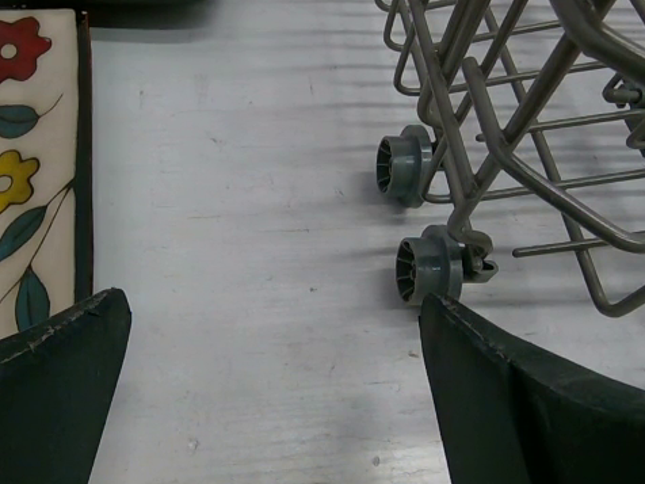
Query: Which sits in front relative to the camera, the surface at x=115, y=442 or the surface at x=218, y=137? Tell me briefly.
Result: Going with the surface at x=115, y=442.
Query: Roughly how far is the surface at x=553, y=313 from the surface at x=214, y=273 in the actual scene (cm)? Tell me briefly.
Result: Just about 14.3 centimeters.
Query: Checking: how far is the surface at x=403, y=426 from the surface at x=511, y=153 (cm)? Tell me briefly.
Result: Close to 10.8 centimeters.
